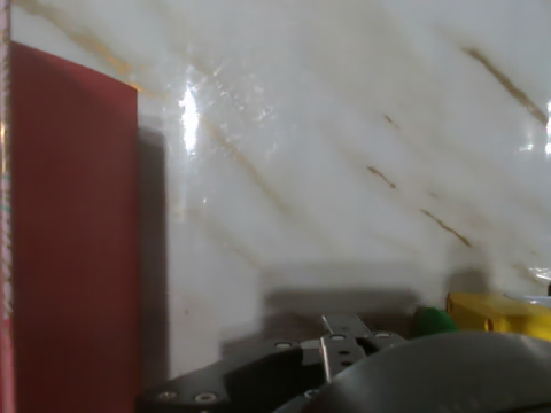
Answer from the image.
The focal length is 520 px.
Prompt: Tell me the distance from the viewpoint to point <206, 283>. Roughly is fine.
Response: Approximately 33 centimeters.

Prompt: From the camera, how far is point <460, 296>? Roughly is fine.
Response: Maybe 32 centimeters.

Prompt: Which one is more in the foreground, point <152, 251> or point <63, 63>?
Response: Point <63, 63>, it seems.

Prompt: Which is closest to the camera between point <202, 156> and point <30, 57>?
Response: point <30, 57>

Prompt: Please report the distance between the lens and point <99, 54>. Roughly is fine.
Response: About 32 centimeters.

Prompt: What's the length of the vector from point <30, 57> to point <152, 251>? Roughly is fine.
Response: Somewhere around 14 centimeters.

